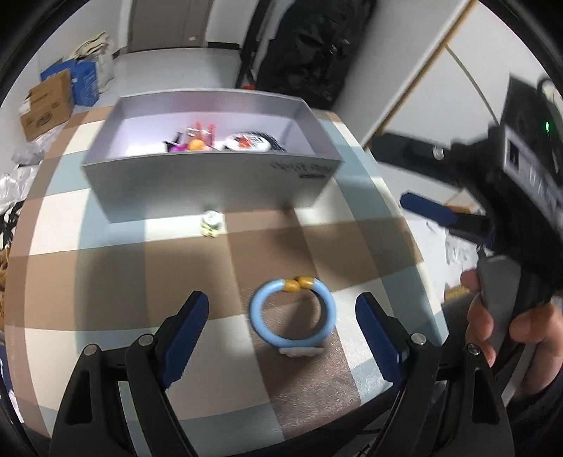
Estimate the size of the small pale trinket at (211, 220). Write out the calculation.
True size ~ 1.9 cm
Opposite edges: (210, 236), (213, 210)
Size in the image = sqrt((213 - 210)**2 + (236 - 210)**2) = 26 px
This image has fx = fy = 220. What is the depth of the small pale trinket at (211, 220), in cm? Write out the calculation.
Depth = focal length * true size / size in the image = 220 * 1.9 / 26 = 16.1 cm
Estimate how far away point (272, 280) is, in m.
0.152
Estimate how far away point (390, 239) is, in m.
0.212
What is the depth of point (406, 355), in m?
0.060
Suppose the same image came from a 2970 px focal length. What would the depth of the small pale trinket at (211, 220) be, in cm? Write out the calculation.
Depth = focal length * true size / size in the image = 2970 * 1.9 / 26 = 217.0 cm
